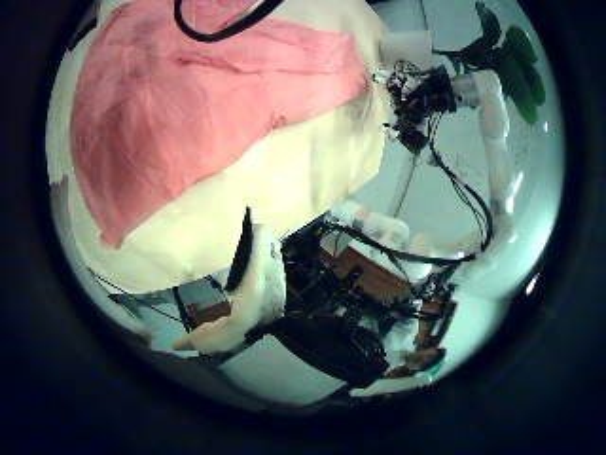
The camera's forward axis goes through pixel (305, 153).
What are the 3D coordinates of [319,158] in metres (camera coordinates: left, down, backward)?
(-0.036, 0.012, -0.366)

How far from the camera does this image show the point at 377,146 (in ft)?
2.13

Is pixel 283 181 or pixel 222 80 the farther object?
pixel 283 181

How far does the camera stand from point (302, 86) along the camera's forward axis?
0.25 meters

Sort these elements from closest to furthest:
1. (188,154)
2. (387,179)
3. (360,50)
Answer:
(188,154), (360,50), (387,179)

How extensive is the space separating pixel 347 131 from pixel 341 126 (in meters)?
0.04

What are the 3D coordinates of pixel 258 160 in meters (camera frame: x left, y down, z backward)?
(0.084, 0.012, -0.252)

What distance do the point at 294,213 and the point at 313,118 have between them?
24.5 cm

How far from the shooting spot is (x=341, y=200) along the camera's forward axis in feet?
1.74

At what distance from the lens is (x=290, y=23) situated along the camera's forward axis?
7.50 inches

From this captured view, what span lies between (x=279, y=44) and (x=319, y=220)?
1.899ft

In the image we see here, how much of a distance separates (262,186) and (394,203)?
130.8 cm

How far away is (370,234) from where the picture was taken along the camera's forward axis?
43.2cm

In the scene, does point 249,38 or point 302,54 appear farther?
point 302,54

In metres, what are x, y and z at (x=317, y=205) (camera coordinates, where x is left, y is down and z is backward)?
(-0.037, 0.159, -0.424)

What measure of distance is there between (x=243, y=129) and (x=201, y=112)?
62 mm

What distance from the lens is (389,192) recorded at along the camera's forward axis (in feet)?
3.79

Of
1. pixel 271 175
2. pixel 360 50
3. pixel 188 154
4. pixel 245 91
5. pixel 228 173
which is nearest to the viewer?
pixel 188 154

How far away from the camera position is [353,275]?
12.24 inches

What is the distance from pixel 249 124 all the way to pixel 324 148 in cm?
22.1

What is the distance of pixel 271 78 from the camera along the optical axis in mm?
207

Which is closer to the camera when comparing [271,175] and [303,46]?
[303,46]

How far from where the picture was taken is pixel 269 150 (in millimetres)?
264
